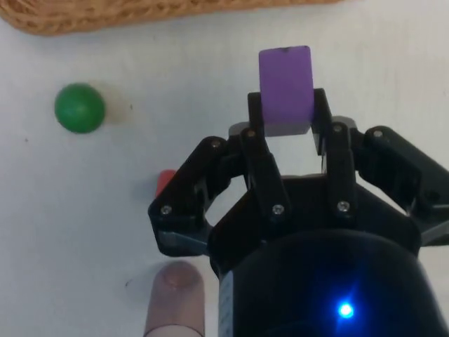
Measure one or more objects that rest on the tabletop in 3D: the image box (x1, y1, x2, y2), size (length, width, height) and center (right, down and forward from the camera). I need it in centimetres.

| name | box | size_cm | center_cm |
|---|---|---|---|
| green ball | [55, 84, 105, 133] | [4.0, 3.8, 3.9] | [-13.1, -5.9, 39.8] |

